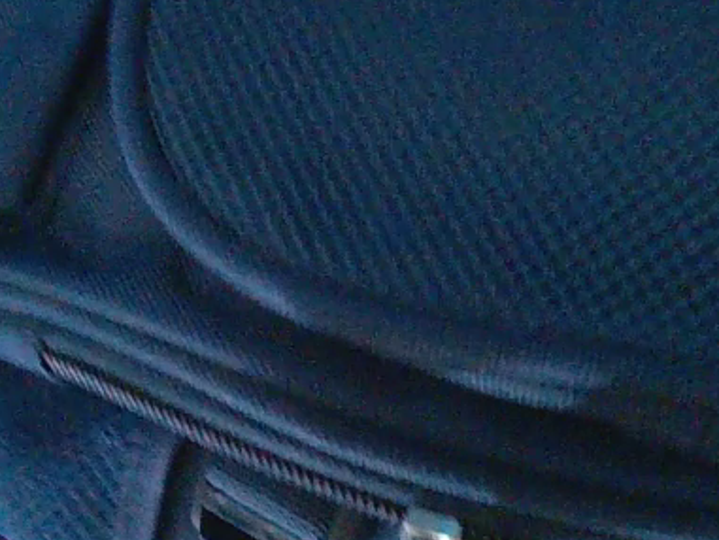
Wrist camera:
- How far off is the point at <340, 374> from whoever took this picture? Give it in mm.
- 97 mm
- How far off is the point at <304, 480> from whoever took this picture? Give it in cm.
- 10.3 cm
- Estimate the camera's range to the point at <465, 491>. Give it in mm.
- 95 mm
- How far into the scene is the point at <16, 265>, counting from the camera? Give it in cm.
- 11.3 cm
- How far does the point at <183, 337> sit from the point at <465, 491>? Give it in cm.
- 4.3 cm
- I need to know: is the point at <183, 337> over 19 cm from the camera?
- no
